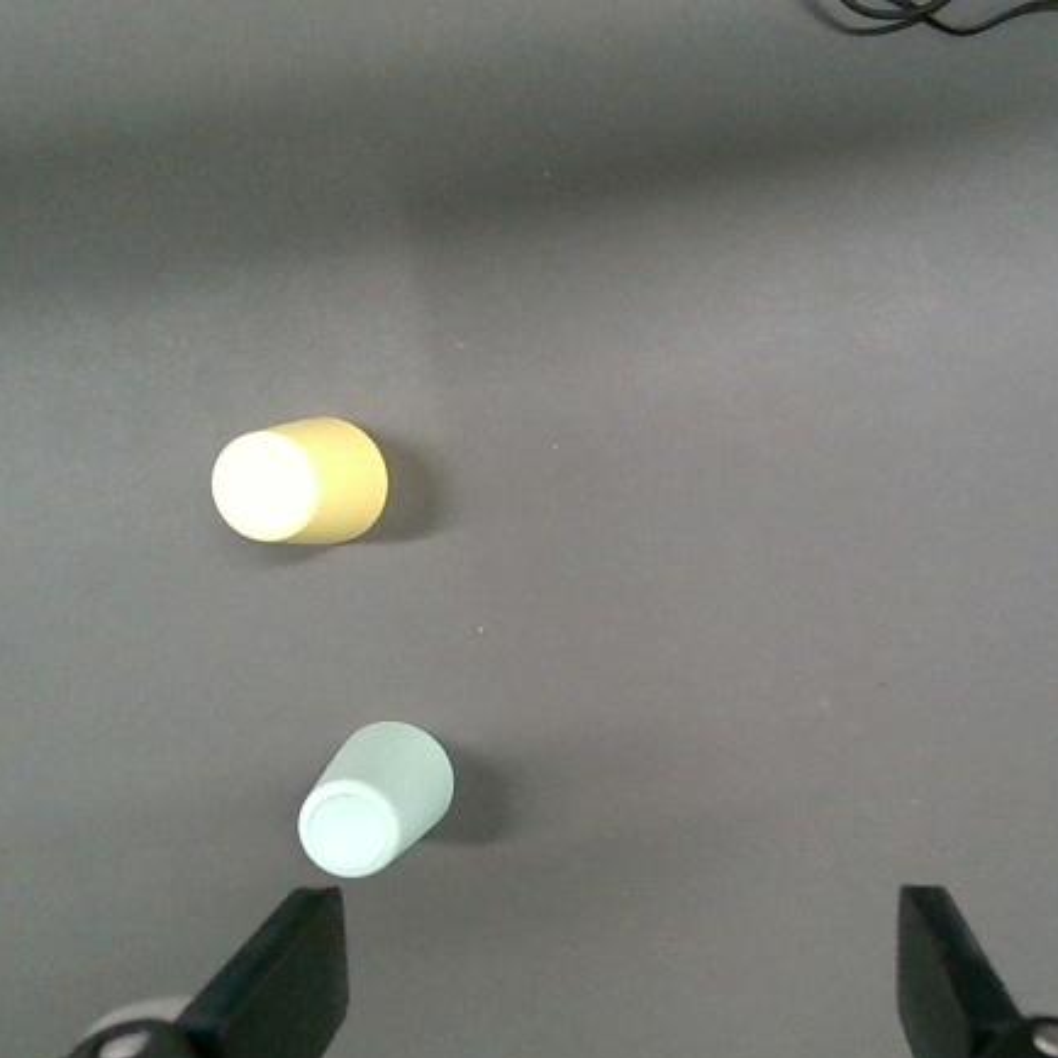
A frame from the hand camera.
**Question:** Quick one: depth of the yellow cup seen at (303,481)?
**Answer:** Roughly 48.1 centimetres.

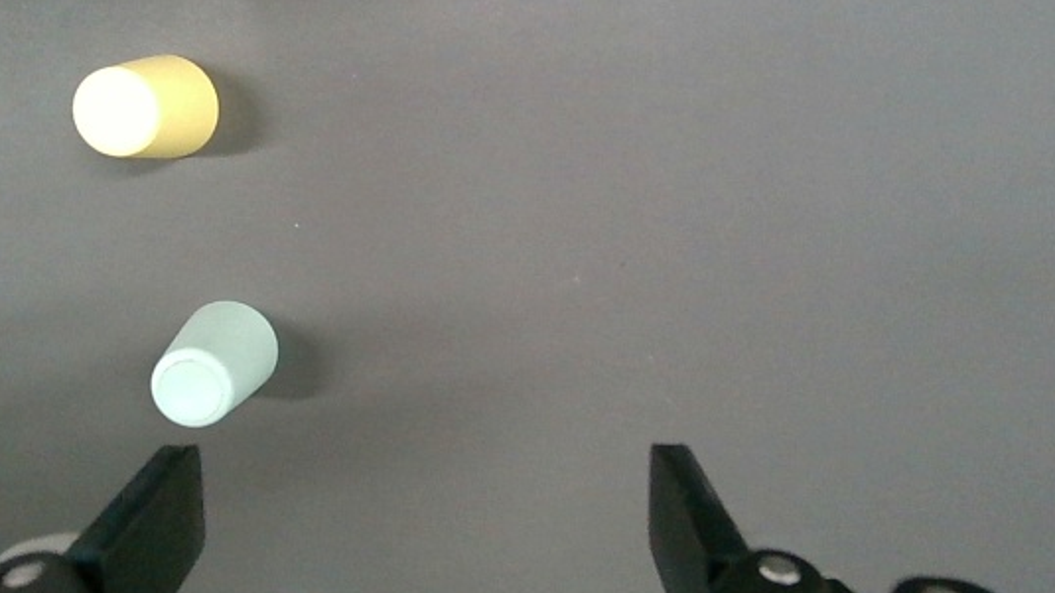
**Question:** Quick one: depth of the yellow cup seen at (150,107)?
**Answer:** Roughly 47.9 centimetres.

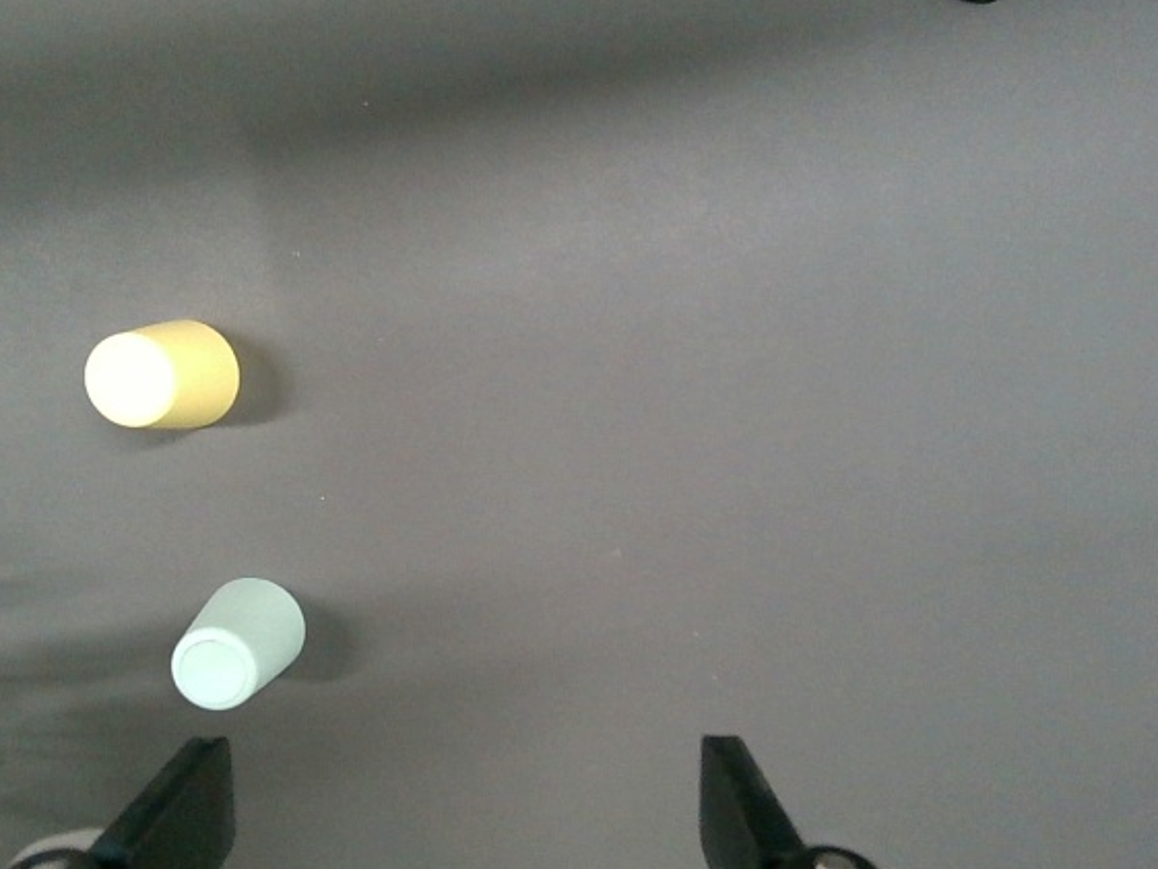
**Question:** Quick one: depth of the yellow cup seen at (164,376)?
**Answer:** Roughly 47.6 centimetres.

